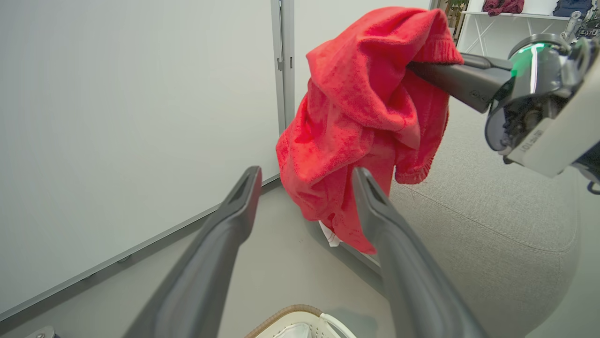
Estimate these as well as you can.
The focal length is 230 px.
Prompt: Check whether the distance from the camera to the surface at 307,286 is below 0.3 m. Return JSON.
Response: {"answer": false}

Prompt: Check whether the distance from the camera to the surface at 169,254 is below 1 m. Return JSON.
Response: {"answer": true}

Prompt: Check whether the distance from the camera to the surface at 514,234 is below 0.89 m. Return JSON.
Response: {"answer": true}

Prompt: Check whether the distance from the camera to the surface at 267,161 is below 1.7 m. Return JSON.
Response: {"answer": true}

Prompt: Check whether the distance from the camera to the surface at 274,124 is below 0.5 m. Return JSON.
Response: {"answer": false}

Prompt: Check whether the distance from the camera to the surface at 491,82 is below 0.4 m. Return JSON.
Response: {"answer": true}

